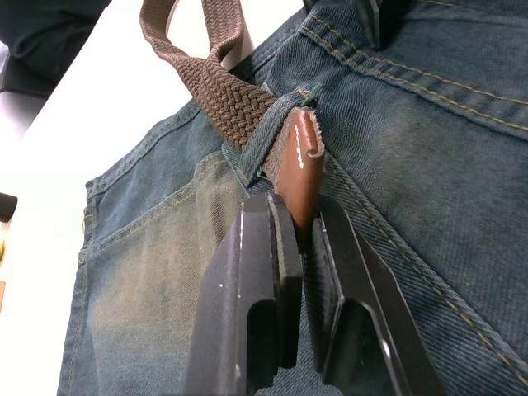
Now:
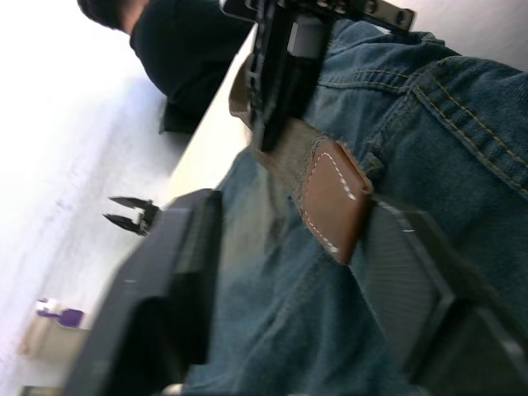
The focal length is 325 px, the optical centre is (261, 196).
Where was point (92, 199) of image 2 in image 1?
out of view
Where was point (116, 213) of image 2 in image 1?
out of view
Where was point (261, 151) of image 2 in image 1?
moved
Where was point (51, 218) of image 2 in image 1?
out of view
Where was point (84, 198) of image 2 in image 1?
out of view
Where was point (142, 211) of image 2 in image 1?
out of view
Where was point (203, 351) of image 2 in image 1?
on the gripper
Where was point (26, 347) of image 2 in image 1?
out of view
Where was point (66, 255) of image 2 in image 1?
out of view
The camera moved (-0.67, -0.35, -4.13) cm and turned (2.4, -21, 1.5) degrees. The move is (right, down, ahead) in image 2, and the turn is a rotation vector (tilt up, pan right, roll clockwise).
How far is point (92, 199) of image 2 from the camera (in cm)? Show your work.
Match in image 1: out of view, so can't triangulate
Depth ≈ 74.3 cm
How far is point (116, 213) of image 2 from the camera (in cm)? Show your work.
Match in image 1: out of view, so can't triangulate
Depth ≈ 74.2 cm
